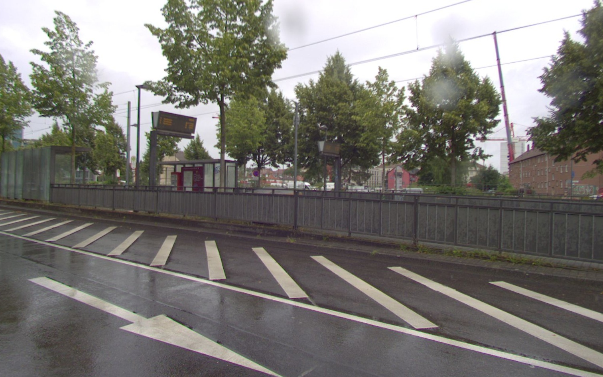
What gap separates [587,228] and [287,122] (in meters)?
37.2

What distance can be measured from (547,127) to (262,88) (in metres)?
23.5

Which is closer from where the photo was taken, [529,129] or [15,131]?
[15,131]

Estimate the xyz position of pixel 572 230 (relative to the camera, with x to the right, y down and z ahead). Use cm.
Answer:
(409, 61, 643)

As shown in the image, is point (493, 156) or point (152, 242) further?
point (493, 156)

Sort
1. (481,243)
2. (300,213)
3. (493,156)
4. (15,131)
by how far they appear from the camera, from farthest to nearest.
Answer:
(493,156) > (15,131) > (300,213) > (481,243)

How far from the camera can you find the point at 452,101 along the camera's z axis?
30651 mm

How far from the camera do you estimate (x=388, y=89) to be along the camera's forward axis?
21.2 metres

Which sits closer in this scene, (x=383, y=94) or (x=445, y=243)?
(x=445, y=243)

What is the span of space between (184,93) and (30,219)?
30.1 ft

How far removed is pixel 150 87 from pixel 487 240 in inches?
392

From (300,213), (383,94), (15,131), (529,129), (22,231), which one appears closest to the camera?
(300,213)

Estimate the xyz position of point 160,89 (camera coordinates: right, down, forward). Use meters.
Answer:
(-4.41, -3.02, 12.06)

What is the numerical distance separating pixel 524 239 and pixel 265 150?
34193mm

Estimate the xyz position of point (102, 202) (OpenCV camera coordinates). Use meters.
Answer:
(-7.74, 0.52, 14.92)

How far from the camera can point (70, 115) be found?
1614cm

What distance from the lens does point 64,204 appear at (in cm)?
1687

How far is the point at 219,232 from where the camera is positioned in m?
10.5

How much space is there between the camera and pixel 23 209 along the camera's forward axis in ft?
61.5

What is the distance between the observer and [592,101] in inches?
972

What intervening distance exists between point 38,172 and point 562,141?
30.9 metres

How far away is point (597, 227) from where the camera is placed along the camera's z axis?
631 cm

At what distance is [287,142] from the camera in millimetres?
39843
